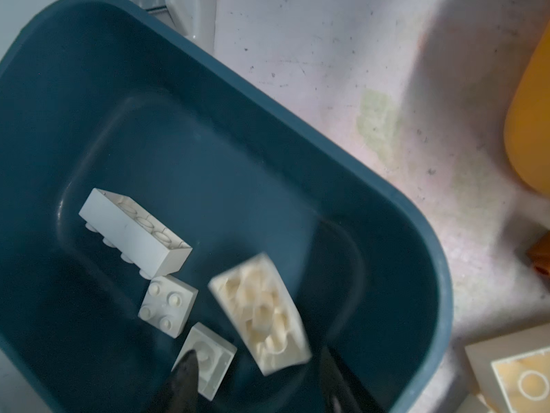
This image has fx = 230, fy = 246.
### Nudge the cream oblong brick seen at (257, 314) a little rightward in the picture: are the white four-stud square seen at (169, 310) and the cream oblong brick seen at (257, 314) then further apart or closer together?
further apart

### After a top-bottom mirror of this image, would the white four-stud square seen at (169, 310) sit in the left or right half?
left

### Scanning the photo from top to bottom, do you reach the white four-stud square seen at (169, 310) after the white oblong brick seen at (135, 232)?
yes

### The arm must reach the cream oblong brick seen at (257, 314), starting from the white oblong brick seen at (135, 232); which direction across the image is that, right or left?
right

